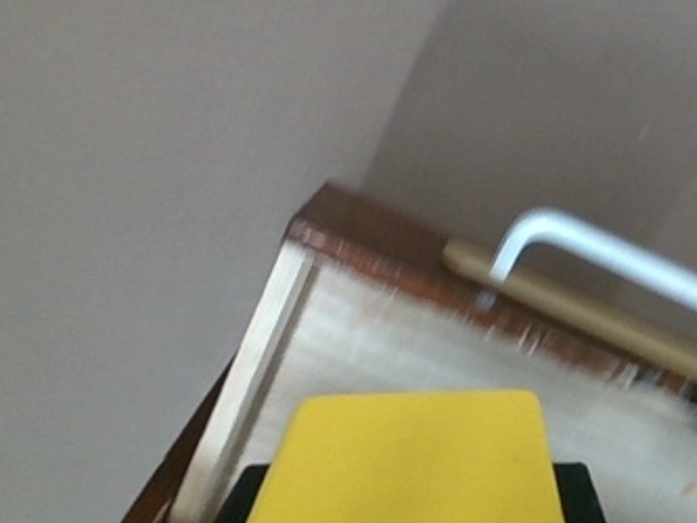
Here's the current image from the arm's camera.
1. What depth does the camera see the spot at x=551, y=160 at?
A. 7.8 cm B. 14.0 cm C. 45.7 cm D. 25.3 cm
C. 45.7 cm
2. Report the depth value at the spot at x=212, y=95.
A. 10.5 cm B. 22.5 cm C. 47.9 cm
C. 47.9 cm
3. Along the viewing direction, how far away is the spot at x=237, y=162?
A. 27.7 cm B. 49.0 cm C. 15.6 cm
B. 49.0 cm
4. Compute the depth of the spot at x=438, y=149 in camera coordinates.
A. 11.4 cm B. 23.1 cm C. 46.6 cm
C. 46.6 cm
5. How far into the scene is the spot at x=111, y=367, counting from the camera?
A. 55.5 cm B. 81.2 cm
A. 55.5 cm
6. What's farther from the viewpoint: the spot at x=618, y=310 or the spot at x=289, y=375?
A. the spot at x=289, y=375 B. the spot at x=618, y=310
B. the spot at x=618, y=310
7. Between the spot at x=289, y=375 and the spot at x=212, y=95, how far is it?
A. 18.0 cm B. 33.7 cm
A. 18.0 cm
